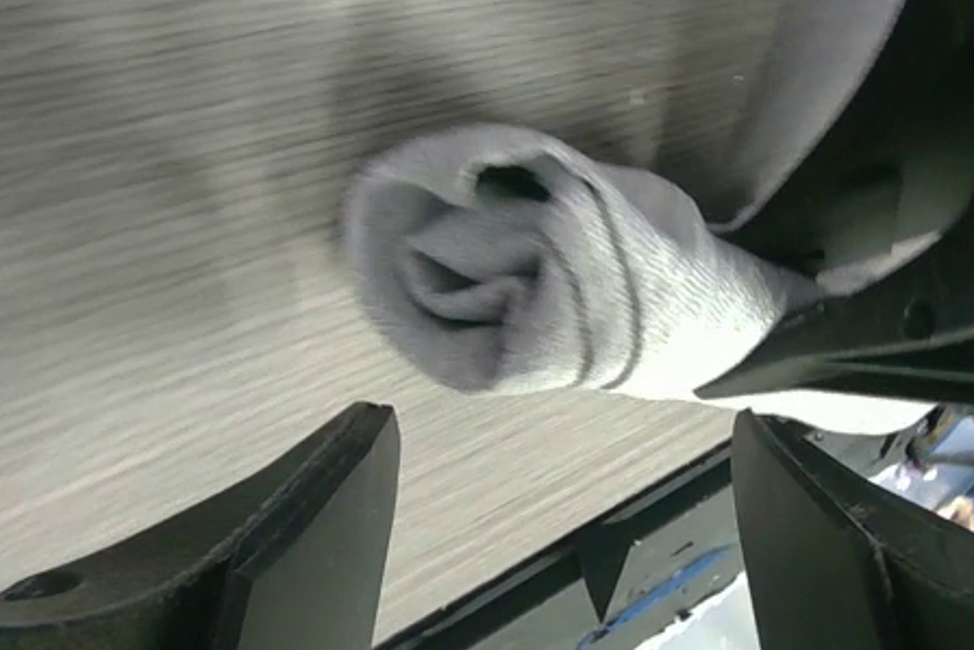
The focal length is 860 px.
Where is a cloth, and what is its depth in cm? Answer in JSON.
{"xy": [520, 266], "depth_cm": 16.7}
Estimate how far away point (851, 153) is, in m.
0.185
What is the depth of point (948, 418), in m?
0.536
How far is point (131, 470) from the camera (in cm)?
16.0
